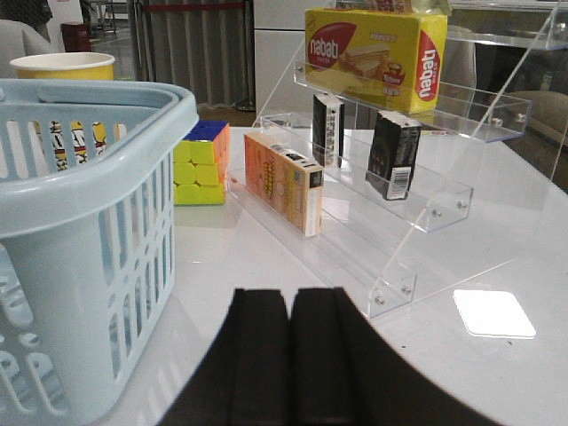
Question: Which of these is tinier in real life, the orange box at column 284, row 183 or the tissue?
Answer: The tissue

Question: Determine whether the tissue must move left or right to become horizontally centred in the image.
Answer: Left

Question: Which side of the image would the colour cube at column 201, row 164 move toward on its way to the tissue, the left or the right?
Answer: Right

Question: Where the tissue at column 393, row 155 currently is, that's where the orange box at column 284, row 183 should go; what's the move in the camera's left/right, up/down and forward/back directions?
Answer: 100 mm right / 21 mm up / 106 mm back

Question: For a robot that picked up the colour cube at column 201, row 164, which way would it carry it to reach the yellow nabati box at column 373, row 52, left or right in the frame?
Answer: Right

